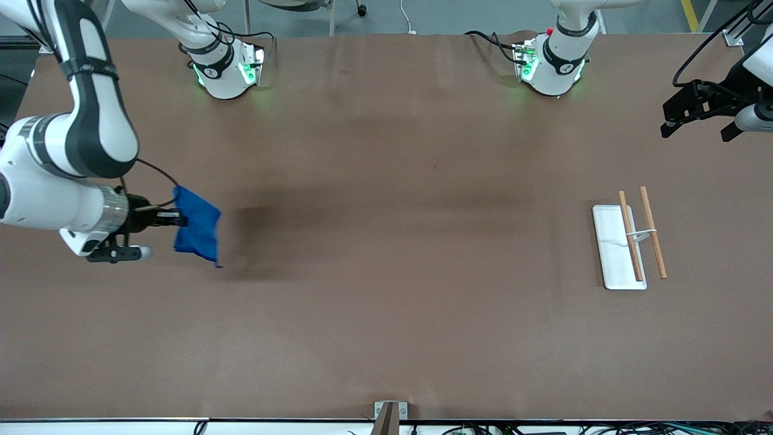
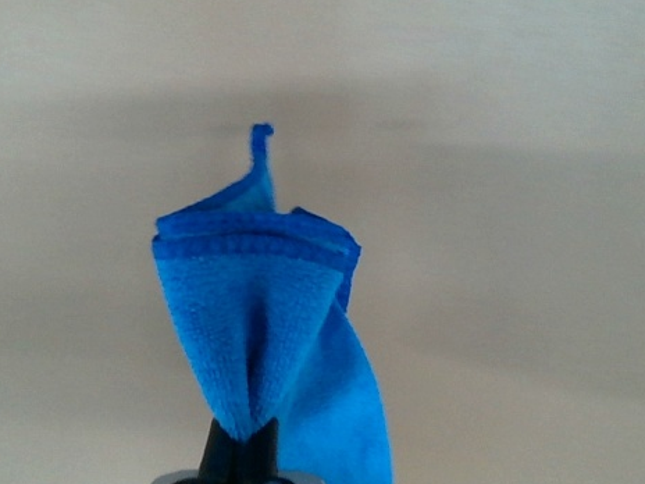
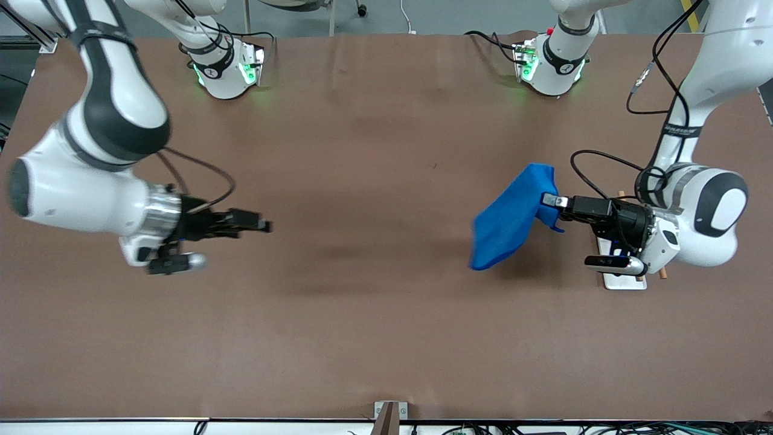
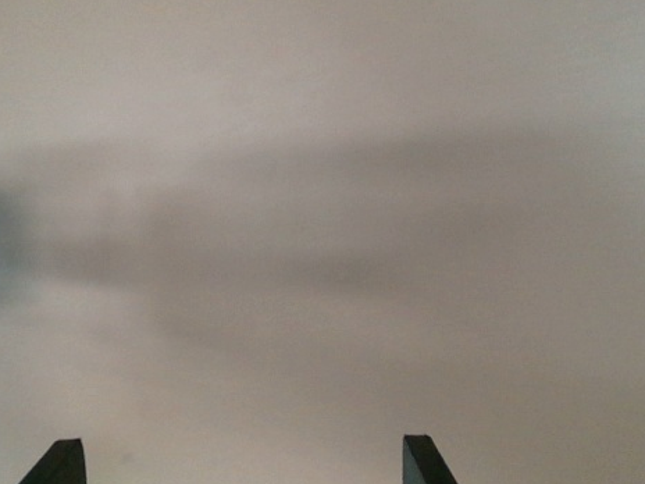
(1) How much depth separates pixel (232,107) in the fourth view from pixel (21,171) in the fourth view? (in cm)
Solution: Roughly 14.1 cm farther from the camera.
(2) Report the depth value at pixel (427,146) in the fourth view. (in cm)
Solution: It's 43.6 cm away.
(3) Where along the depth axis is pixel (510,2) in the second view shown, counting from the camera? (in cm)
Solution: It's 31.5 cm away.
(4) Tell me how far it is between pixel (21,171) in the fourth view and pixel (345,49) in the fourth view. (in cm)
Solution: Best guess: 44.6 cm.
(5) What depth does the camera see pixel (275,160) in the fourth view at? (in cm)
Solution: That's 49.5 cm.
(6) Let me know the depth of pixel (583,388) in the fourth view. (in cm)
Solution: Approximately 42.3 cm.
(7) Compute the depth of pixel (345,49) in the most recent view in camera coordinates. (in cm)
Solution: Close to 44.7 cm.
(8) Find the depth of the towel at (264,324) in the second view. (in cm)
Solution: Around 14.7 cm.
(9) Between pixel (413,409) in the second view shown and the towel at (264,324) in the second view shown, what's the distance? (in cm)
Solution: Estimated: 29.1 cm.
